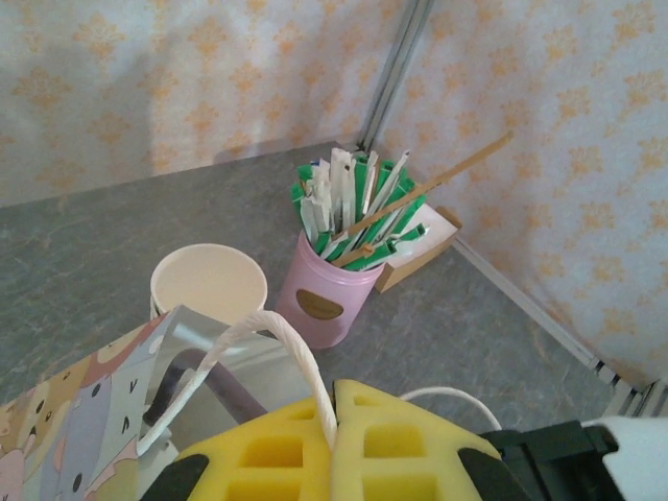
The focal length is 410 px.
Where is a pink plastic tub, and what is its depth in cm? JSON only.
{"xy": [324, 296], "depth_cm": 46.1}
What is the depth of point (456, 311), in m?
0.656
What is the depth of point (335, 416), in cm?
7.5
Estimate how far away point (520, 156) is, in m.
0.737
